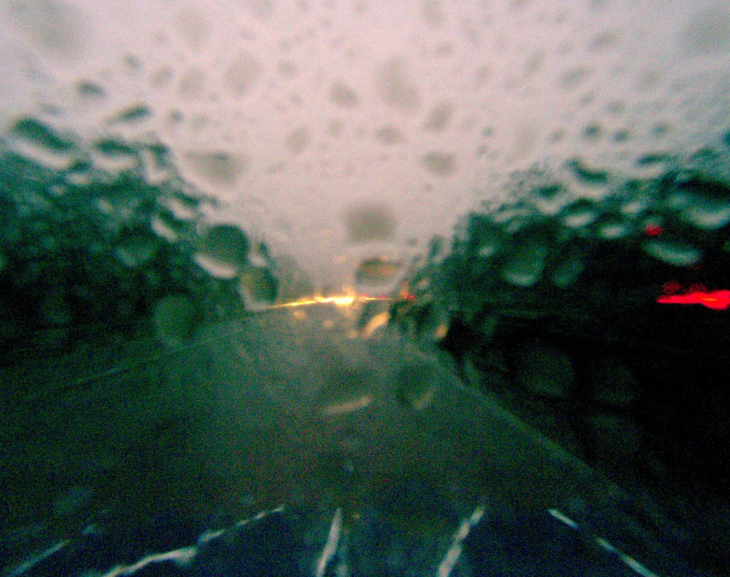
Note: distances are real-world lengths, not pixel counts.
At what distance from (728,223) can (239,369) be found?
179ft

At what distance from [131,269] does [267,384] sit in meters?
41.5

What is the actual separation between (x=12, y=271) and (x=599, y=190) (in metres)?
92.5

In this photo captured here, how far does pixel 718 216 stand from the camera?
45.7 metres

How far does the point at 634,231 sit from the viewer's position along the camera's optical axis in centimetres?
4205

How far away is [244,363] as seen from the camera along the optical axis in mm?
10820

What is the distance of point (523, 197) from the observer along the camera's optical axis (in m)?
72.4

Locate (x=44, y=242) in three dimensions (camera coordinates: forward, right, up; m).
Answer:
(45.25, -36.57, 5.19)

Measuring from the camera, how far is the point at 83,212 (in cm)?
4640

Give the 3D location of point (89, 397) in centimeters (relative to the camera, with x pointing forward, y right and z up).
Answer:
(712, -497, -196)

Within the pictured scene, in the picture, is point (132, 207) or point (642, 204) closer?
point (132, 207)

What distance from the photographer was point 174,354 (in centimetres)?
1304

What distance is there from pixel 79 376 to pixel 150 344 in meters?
6.70

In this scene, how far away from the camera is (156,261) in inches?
1825

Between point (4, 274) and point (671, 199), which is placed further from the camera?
point (671, 199)

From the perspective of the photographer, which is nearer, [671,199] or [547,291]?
[547,291]

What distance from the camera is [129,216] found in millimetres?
49362

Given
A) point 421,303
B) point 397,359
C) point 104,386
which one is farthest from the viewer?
point 421,303

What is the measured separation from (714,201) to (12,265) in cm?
7269

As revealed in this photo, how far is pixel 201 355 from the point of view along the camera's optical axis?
41.0ft

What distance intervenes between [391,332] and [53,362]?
12142 mm

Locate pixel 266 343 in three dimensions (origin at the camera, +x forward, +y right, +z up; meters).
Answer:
(15.48, -3.79, -2.11)

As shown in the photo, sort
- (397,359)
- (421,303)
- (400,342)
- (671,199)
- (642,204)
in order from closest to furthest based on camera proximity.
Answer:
(397,359) → (400,342) → (421,303) → (671,199) → (642,204)
